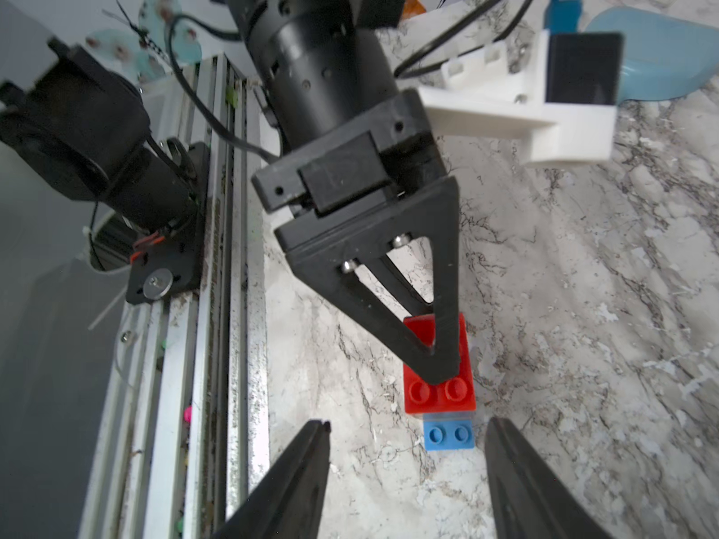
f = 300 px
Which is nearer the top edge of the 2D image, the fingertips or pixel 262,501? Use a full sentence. The fingertips are closer to the top edge than pixel 262,501.
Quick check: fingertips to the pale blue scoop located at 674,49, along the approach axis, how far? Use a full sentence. Only counting the approach direction, the pale blue scoop located at 674,49 is forward of the fingertip plane by 31.4 cm.
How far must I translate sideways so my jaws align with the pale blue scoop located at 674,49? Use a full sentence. Lining my fingers up with the pale blue scoop located at 674,49 takes a sideways move of 28.2 cm to the right.
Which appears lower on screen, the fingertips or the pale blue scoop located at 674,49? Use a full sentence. In the image, the fingertips appear lower than the pale blue scoop located at 674,49.
